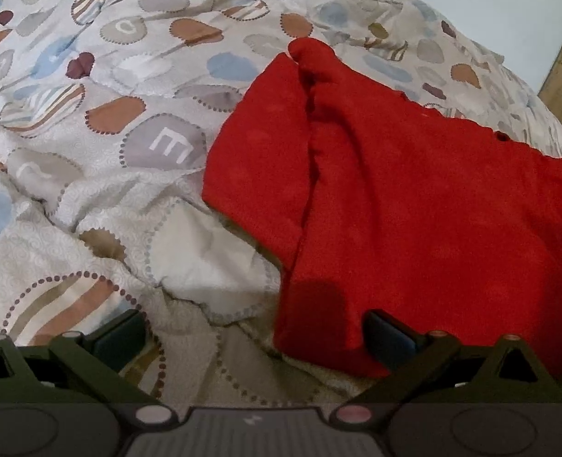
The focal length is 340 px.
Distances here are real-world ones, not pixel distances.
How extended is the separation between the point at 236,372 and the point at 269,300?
4.0cm

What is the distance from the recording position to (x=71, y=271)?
0.148 m

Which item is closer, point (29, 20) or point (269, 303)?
point (269, 303)

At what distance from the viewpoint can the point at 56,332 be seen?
0.409 ft

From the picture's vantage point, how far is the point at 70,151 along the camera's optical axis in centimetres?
19.9

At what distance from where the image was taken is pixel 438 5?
1.108 metres

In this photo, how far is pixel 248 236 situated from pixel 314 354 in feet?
0.231

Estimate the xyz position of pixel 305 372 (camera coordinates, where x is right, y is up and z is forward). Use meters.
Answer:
(0.012, -0.065, 0.145)

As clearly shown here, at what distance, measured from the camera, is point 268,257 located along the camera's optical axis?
17.7 centimetres

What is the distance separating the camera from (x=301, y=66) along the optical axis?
247 mm

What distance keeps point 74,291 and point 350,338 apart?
0.131 metres

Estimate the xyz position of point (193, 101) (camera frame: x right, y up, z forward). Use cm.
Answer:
(-6.6, 9.8, 24.2)

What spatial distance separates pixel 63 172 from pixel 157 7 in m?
0.257

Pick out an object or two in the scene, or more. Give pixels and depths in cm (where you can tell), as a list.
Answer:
- rumpled quilt (65, 134): 20.9 cm
- red cloth (410, 208)

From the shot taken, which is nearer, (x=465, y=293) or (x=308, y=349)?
(x=308, y=349)

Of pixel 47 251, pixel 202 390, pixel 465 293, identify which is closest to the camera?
pixel 202 390

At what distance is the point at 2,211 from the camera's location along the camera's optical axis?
0.153m

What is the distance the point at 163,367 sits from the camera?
127 mm
